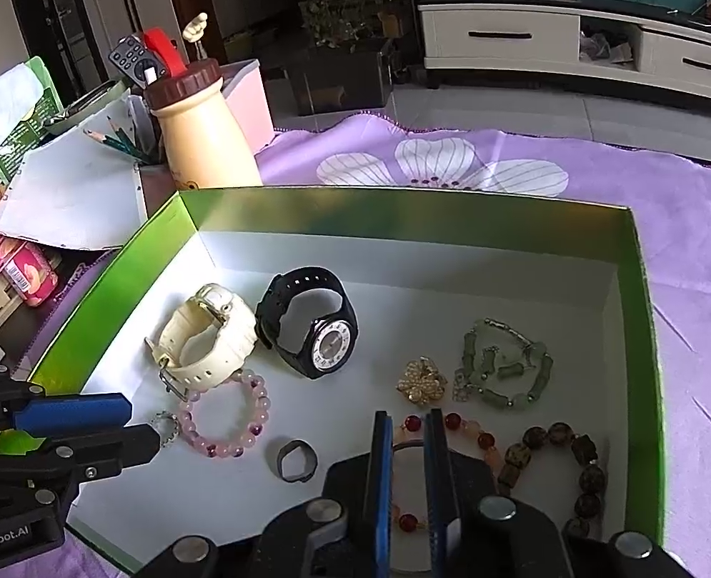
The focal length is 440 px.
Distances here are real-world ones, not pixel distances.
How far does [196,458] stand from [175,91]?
0.241m

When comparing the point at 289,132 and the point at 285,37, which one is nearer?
the point at 289,132

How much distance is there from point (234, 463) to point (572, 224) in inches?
8.15

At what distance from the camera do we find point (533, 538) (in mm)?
59

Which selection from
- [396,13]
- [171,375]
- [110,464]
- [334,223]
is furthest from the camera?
[396,13]

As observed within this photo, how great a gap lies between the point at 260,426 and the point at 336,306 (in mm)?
89

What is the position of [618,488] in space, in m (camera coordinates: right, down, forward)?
(0.098, 0.076, 0.133)

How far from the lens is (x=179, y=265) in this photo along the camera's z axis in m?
0.287

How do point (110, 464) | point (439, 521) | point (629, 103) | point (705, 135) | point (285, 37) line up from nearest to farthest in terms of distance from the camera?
point (439, 521) < point (110, 464) < point (705, 135) < point (629, 103) < point (285, 37)

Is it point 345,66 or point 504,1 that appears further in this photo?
point 345,66

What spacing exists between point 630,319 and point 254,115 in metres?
0.410

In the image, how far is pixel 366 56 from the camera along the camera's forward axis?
1490mm

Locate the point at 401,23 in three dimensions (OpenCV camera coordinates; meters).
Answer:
(0.155, -1.100, 1.573)

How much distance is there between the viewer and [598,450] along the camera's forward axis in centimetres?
16.5

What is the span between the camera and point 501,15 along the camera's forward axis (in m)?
1.327

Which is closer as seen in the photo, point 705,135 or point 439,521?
point 439,521

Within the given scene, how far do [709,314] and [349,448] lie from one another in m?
0.228

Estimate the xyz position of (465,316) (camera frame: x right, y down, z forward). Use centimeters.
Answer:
(6.2, 1.5, 24.3)

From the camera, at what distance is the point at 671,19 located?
106.3 cm

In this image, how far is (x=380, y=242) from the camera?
0.249 m

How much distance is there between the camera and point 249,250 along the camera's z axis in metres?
0.294

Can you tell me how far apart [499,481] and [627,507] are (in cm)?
6.1

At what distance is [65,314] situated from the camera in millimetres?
330
